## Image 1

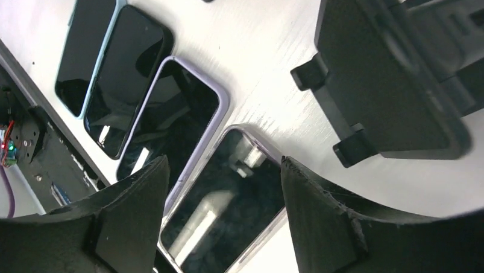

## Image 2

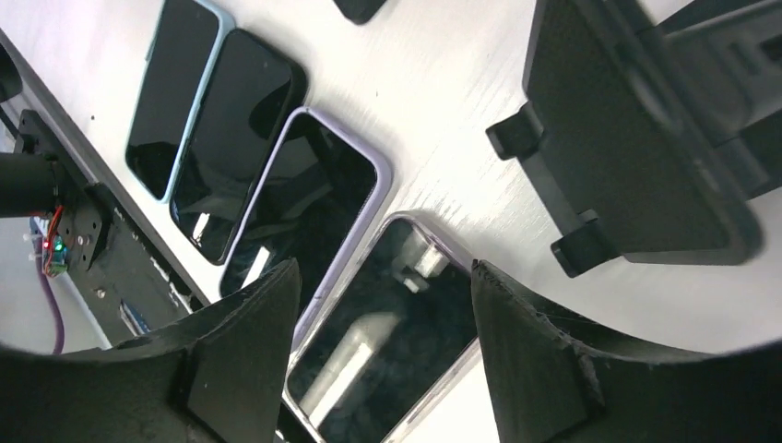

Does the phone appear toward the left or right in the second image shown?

Left

